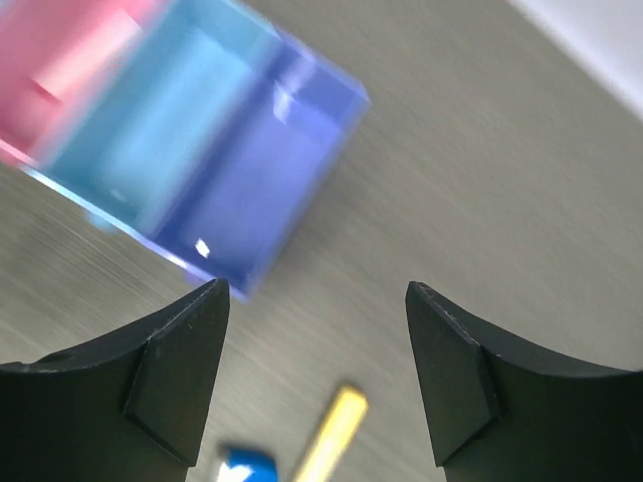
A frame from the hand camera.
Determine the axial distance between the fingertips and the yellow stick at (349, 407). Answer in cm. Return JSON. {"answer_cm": 1.7}
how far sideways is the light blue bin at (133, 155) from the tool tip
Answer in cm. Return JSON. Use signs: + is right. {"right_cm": -15.0}
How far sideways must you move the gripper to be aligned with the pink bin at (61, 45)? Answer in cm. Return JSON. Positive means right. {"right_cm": -19.5}
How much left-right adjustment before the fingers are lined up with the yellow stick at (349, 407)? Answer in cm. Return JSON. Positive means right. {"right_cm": 2.4}
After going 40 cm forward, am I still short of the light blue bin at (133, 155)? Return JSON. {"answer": false}
